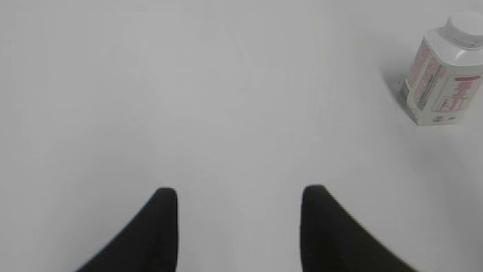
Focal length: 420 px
distance from camera to the bottle: 36.9 centimeters
length estimate for the bottle: 11.5 centimeters
